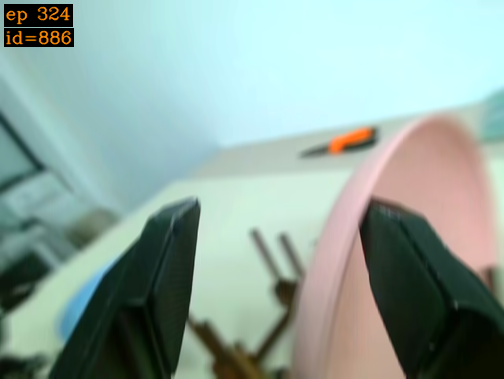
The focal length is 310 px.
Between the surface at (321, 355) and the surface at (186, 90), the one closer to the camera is the surface at (321, 355).
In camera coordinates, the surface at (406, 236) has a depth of 0.07 meters.
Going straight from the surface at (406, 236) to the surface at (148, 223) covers 0.06 meters.
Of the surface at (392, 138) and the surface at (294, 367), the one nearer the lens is the surface at (294, 367).
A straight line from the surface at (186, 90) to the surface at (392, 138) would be 0.86 meters long.
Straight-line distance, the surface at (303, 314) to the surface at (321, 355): 0.01 meters.
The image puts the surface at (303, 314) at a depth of 0.08 meters.
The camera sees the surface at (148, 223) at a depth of 0.08 meters.
